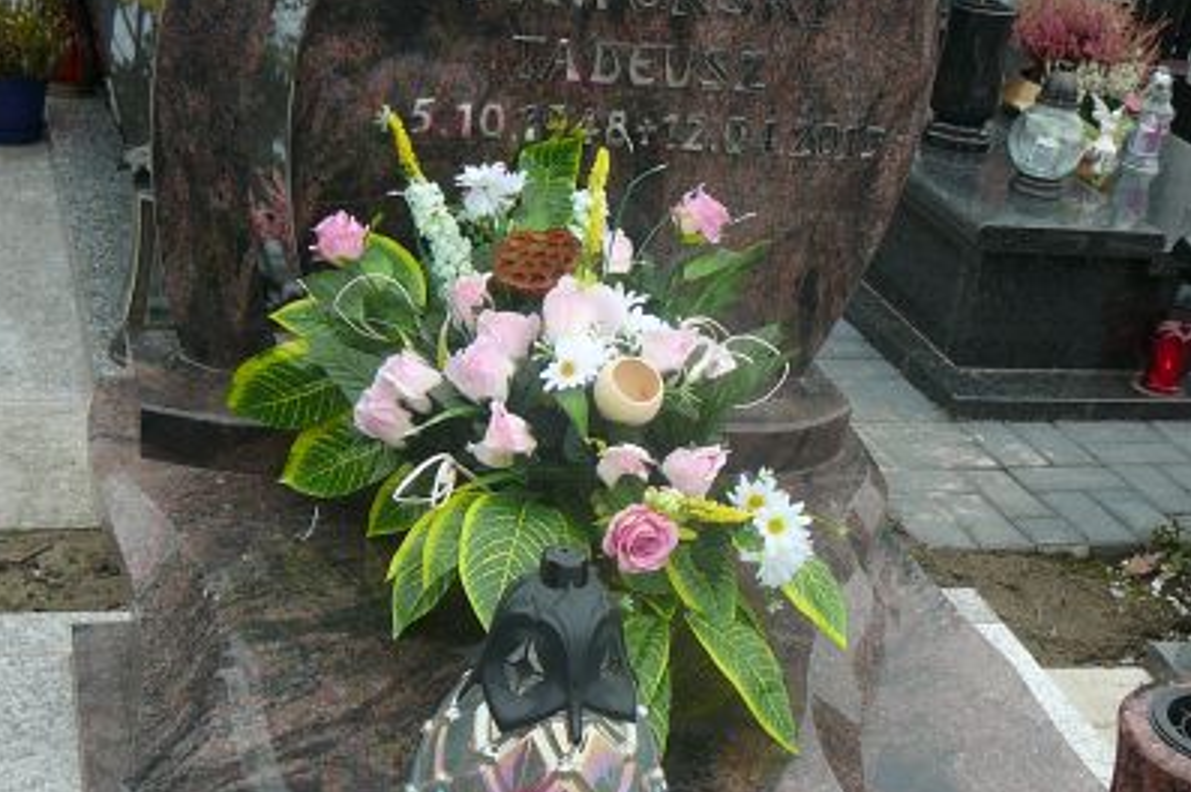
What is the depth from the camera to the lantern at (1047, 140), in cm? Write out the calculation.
Edge pixels: (1051, 70), (1051, 196)
True size across the view ≈ 25.0 cm
Apparent size = 196 - 70 = 126 px
Focal length ≈ 1940 px
Depth = focal length × true size / apparent size = 1940 × 25.0 / 126 = 384.9 cm
